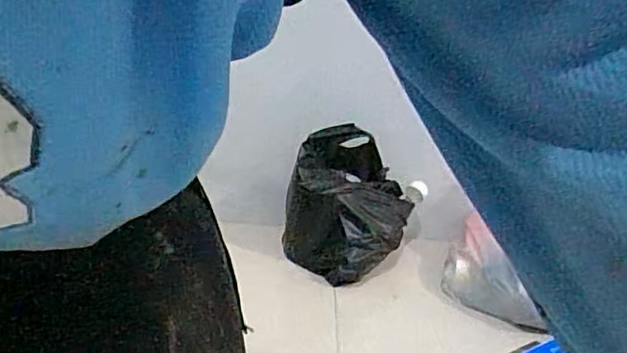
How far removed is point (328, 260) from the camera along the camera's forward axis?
0.85m

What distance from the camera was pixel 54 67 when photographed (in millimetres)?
200

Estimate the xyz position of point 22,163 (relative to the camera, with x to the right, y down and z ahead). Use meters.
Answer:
(-0.112, -0.005, 0.226)

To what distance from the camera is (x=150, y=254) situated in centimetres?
46.3

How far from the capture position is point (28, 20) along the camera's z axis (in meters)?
0.19

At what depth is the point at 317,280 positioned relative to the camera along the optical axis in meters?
0.85

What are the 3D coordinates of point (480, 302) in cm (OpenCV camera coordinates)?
(22.3, 17.0, 78.9)

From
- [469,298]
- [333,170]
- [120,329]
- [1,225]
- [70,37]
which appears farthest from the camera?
[333,170]

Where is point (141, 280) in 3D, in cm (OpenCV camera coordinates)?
(-13.6, 8.3, 46.0)

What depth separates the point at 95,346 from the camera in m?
0.45

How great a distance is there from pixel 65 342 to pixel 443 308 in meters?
0.56

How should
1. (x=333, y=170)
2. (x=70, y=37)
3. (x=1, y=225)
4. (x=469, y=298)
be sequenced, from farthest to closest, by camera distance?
(x=333, y=170), (x=469, y=298), (x=1, y=225), (x=70, y=37)

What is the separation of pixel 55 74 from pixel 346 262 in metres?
0.68

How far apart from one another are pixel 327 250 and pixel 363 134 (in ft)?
0.59

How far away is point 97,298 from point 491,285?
52.6 centimetres

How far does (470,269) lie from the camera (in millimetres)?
815

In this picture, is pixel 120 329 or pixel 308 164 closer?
pixel 120 329

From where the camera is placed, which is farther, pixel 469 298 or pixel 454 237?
pixel 454 237

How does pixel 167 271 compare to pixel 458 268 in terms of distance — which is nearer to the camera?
pixel 167 271

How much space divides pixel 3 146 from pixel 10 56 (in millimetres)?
42

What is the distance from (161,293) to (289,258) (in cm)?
43.5

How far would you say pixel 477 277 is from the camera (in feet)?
2.64

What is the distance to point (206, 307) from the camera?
1.548 feet
